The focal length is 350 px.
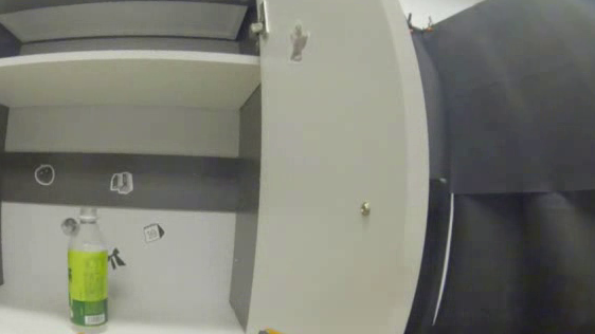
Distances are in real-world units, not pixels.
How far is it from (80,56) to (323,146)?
346 mm

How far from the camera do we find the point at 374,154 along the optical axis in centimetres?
19.6

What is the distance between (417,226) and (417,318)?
1126 millimetres

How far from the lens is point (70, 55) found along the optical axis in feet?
1.174

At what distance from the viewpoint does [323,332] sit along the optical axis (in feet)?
0.729

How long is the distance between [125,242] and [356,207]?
0.532m

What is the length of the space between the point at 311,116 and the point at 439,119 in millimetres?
1030

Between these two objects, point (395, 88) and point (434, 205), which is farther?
point (434, 205)

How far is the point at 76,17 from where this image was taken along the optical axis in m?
0.479

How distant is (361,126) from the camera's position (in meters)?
0.210

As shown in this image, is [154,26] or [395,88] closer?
[395,88]

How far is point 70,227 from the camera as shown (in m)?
0.539

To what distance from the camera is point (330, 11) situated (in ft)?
0.781

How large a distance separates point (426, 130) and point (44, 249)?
0.689m

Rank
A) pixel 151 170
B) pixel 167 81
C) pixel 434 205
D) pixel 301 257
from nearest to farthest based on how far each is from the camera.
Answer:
pixel 301 257 → pixel 167 81 → pixel 151 170 → pixel 434 205

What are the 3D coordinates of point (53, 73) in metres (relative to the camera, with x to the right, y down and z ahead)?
(-0.338, -0.173, 0.388)

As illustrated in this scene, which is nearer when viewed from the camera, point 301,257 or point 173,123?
point 301,257

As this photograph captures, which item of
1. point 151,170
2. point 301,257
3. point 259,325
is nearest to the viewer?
point 301,257

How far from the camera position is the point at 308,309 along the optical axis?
0.254 meters

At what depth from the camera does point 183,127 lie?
634 millimetres

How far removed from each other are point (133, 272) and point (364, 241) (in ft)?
1.798

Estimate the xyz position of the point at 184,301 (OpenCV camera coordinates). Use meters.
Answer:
(-0.211, 0.307, 0.600)

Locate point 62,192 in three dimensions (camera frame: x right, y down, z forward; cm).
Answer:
(-44.9, 4.9, 54.1)
